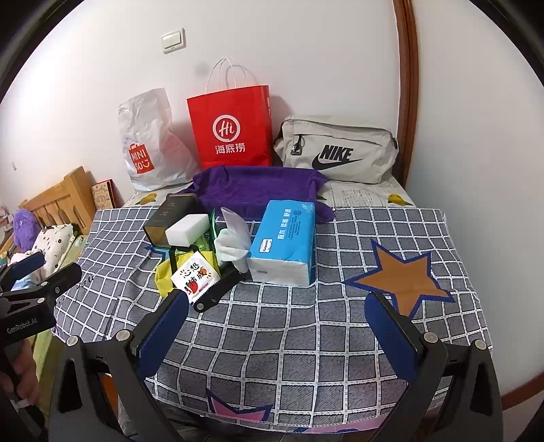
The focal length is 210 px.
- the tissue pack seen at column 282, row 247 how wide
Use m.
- 0.088 meters.
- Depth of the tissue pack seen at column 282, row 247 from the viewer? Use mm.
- 297 millimeters.
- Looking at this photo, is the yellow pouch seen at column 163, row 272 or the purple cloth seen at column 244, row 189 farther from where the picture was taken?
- The purple cloth.
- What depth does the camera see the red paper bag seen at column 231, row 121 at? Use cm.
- 53.3 centimeters.
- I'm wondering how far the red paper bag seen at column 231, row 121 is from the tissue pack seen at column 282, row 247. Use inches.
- 17.1 inches.
